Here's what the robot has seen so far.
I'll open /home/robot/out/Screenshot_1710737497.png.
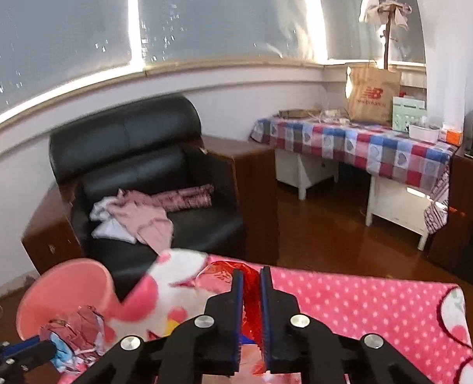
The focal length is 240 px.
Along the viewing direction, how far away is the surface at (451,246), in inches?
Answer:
28.1 inches
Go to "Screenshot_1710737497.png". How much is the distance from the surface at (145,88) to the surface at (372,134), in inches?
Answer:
48.1 inches
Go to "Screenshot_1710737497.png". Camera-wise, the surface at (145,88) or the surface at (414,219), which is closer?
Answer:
The surface at (414,219)
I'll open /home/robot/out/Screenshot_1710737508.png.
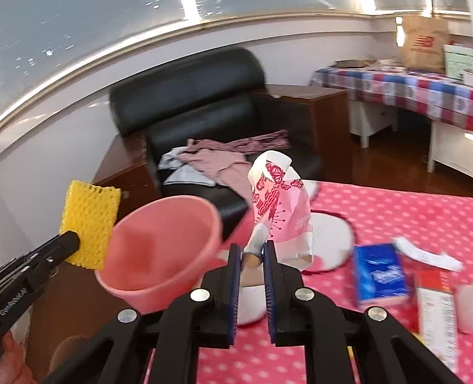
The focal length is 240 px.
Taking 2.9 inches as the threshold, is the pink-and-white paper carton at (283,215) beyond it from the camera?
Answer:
Yep
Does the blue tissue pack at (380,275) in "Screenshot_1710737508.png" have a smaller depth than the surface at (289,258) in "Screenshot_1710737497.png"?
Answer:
Yep
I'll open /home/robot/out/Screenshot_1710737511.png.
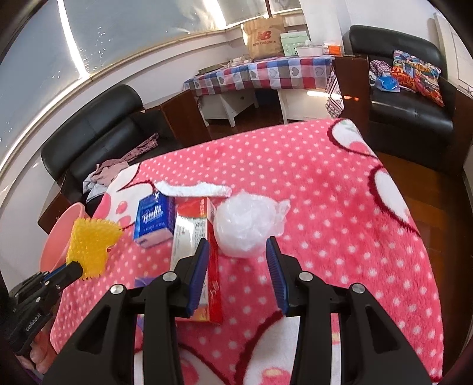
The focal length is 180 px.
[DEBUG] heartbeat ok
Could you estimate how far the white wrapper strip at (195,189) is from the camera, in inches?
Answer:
8.3 inches
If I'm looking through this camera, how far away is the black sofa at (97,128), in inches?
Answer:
33.1 inches
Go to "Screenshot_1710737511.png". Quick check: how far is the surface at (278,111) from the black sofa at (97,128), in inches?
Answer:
59.0 inches
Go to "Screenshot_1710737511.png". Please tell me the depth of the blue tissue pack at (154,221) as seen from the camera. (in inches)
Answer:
8.0 inches
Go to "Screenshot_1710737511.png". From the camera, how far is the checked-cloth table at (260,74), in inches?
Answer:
39.1 inches
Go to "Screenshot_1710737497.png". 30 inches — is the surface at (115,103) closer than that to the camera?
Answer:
Nope
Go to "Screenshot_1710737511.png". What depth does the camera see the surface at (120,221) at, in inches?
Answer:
10.6 inches
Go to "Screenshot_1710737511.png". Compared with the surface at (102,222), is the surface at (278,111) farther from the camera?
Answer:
Yep
